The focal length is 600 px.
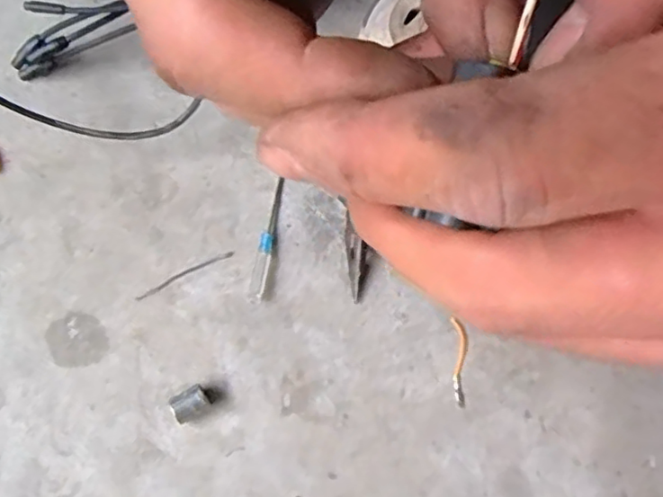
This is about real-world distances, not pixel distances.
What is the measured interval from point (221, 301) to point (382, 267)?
121mm

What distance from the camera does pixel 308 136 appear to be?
0.098m

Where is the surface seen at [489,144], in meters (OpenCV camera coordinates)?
(0.020, -0.013, 0.080)

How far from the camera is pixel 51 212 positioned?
17.25 inches

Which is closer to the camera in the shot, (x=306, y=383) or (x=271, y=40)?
(x=271, y=40)

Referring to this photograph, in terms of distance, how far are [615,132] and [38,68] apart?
0.475m

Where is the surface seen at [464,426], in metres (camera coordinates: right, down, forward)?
(0.091, 0.123, 0.426)

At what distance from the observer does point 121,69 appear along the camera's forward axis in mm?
475

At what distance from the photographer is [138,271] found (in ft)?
1.415

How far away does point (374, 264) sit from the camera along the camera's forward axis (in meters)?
0.451

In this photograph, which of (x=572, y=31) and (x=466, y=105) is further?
(x=572, y=31)

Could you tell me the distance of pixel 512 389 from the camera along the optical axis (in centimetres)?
43.8

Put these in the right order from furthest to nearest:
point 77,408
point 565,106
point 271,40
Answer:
point 77,408 > point 271,40 > point 565,106

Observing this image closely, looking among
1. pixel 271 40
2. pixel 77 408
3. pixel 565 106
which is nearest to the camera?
pixel 565 106

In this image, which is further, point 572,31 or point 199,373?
point 199,373

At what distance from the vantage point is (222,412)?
1.348 feet

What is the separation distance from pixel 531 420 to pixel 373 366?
11.5cm

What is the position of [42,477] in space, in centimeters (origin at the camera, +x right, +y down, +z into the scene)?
(-19.4, 15.5, 38.7)

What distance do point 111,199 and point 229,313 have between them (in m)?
0.125

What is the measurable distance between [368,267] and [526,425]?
154mm

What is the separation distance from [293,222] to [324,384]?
0.399 feet

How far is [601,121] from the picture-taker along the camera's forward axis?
76 mm

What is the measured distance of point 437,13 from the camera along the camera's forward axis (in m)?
0.110
